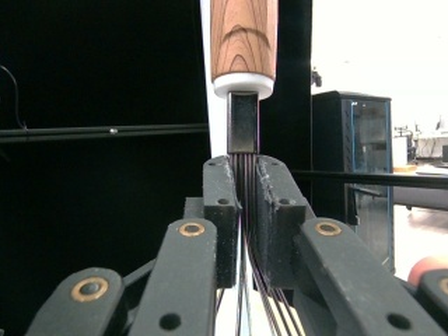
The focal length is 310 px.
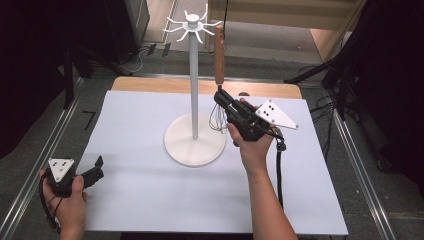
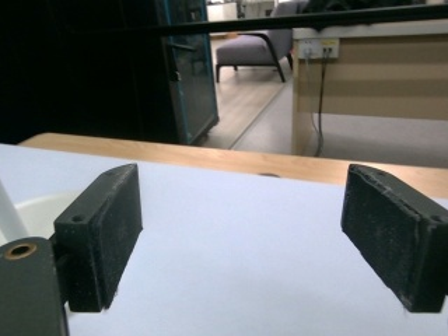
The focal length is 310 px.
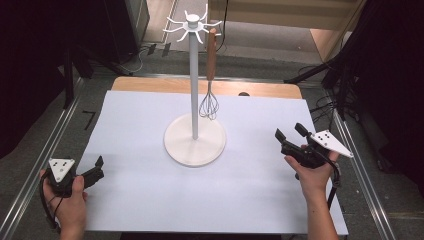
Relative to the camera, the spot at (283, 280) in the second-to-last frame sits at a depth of 25.7 cm.
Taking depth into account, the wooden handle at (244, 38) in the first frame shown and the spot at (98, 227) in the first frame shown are 118.0 cm apart.
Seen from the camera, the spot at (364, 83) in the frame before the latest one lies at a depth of 129.3 cm.
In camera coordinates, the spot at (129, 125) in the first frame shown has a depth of 119.1 cm.
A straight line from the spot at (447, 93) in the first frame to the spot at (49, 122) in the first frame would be 452.2 cm long.
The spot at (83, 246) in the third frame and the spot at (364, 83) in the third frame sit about 142.7 cm from each other.
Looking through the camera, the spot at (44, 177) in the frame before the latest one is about 45.8 cm away.
